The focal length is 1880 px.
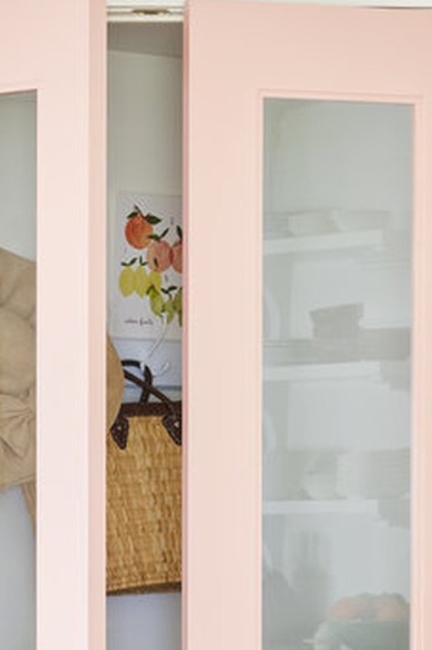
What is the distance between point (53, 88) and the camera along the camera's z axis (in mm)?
3032

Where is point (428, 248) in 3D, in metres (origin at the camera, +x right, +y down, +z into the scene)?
(0.35, -0.13, 3.13)

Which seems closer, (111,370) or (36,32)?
(36,32)

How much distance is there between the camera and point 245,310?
311cm

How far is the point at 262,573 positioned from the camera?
3.11 meters

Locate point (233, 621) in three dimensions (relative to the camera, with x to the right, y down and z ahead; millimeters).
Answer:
(29, 487, 3072)

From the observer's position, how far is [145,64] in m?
3.95

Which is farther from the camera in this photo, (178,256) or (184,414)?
(178,256)

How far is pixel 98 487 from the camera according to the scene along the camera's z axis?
298cm

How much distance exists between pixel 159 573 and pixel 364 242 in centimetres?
106

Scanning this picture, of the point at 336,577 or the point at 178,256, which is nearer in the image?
the point at 336,577

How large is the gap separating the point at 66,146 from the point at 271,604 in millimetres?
825

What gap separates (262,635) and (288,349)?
1.57 ft

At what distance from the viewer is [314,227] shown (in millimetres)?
3157

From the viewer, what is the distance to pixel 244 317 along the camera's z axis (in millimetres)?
3106

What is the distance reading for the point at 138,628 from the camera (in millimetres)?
3967

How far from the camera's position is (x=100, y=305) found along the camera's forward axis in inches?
118

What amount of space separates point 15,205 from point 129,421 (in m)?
0.90

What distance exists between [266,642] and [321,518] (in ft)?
0.74

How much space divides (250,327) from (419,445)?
34 cm

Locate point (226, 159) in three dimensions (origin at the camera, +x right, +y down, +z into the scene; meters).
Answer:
(0.02, -0.27, 3.10)
